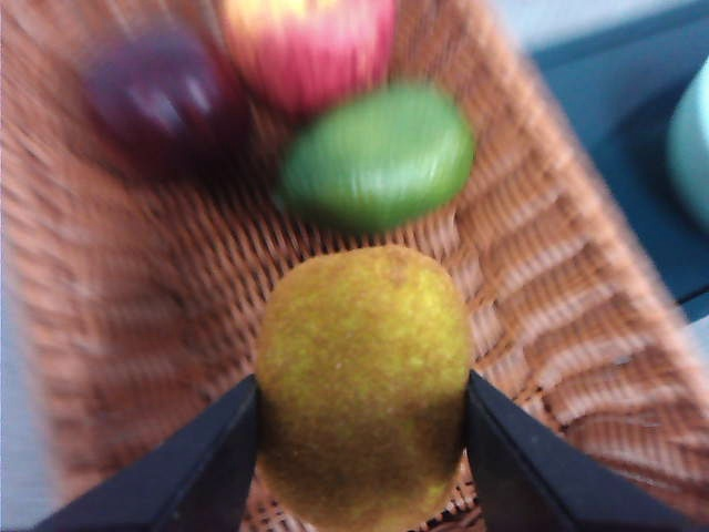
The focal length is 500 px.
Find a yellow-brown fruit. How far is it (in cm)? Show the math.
Position in the image: (361, 382)
Edge pixels: (260, 388), (465, 388)
Size in pixels = 465 − 260 = 205 px
Real size ≈ 4.5 cm
Depth = focal length × real size / size in pixels = 500 × 4.5 / 205 = 11.0 cm
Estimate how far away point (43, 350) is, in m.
0.16
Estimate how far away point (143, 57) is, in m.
0.18
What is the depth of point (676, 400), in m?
0.17
